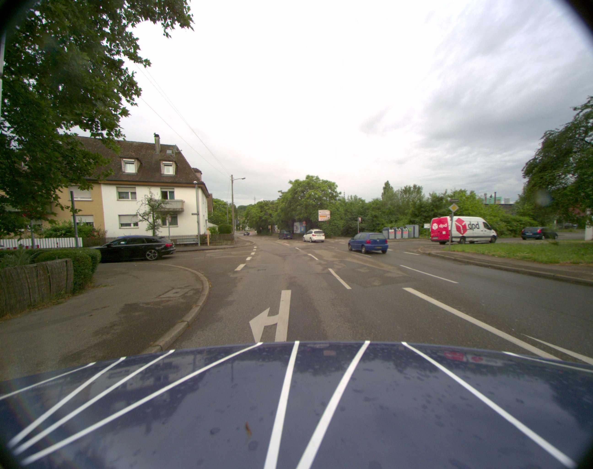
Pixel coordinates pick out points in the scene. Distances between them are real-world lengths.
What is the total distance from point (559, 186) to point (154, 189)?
30.8 m

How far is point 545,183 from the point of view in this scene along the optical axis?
1099cm

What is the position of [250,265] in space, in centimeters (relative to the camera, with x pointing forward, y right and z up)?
(1048, -236, -144)

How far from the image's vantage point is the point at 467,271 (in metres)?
8.28

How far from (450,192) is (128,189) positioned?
4167 centimetres

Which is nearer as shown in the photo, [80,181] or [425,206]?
[80,181]

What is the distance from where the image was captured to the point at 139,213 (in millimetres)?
21706

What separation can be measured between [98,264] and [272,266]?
20.4ft

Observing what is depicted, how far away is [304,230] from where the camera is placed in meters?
43.9

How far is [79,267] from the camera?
16.6 feet

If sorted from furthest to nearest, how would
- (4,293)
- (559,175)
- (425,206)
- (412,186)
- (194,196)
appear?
(412,186) > (425,206) > (194,196) > (559,175) > (4,293)

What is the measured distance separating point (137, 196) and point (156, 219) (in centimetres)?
468

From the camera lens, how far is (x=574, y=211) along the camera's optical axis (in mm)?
9925

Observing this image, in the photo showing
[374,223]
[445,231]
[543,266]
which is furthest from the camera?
[374,223]

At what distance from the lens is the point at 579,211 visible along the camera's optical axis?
946cm

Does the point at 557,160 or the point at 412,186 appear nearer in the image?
the point at 557,160

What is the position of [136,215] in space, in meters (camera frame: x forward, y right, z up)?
(21.83, -16.95, 2.19)

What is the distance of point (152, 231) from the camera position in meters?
22.3

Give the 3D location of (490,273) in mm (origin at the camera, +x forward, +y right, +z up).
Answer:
(7857, 7269, -1385)

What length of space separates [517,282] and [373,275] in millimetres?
4308

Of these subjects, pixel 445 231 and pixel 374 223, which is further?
pixel 374 223

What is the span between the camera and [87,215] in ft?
67.1

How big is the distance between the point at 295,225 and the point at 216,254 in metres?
35.1
